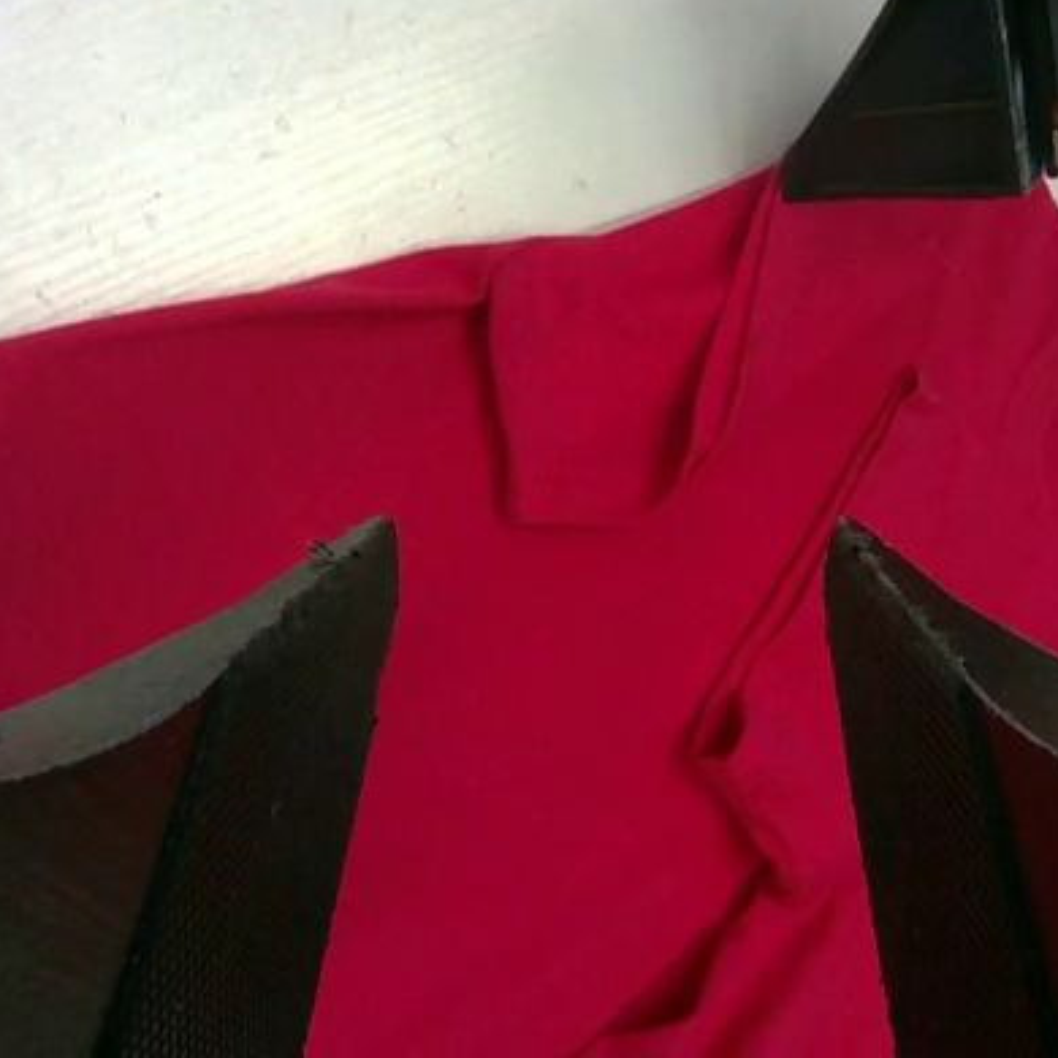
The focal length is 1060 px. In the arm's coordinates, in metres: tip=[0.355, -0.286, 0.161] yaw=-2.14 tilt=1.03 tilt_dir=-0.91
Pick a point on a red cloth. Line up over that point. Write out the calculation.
Red cloth: pixel (619, 432)
Going straight down, the gripper lands at: (342, 558)
Error right in the picture ≈ 0.079 m
Error up in the picture ≈ 0.036 m
Picture right, in the arm's axes = (cos(yaw), sin(yaw)) = (cos(-2.14), sin(-2.14)) = (-0.539, -0.842)
Picture up, in the arm's axes = (-sin(yaw), cos(yaw)) = (0.842, -0.539)
Move = error right * picture right + error up * picture up = 0.079 * (-0.539, -0.842) + 0.036 * (0.842, -0.539) = (-0.012, -0.086) m
Goal = tip + move = (0.355, -0.286) + (-0.012, -0.086) = (0.343, -0.372) m
Distance to move = sqrt((-0.012)^2 + (-0.086)^2) = 0.087 m
Lined up before the move (within 0.02 m)? 0.087 >= 0.02, so no
